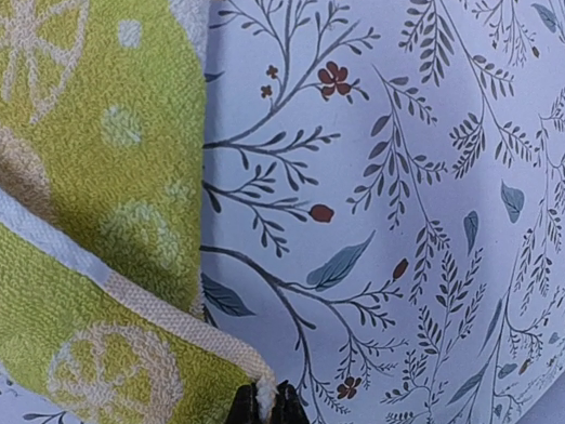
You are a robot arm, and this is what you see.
The image puts point (412, 304) at a depth of 165 mm.
The distance separating point (96, 389) and point (254, 166) is roughly 89 mm.
Point (481, 242) is at a depth of 176 mm.
